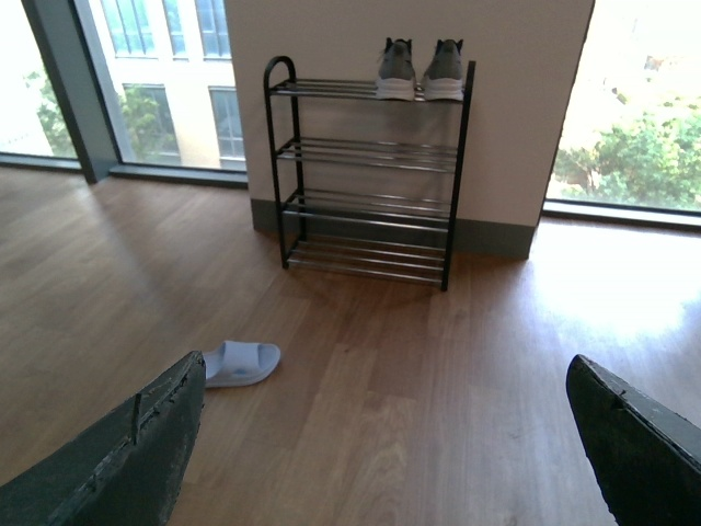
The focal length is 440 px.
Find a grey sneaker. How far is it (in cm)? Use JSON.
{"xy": [441, 82], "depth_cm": 94.0}
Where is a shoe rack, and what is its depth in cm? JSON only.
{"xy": [368, 254], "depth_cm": 128.0}
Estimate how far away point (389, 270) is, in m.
1.207
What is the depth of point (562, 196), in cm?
148.7
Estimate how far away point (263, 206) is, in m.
1.387
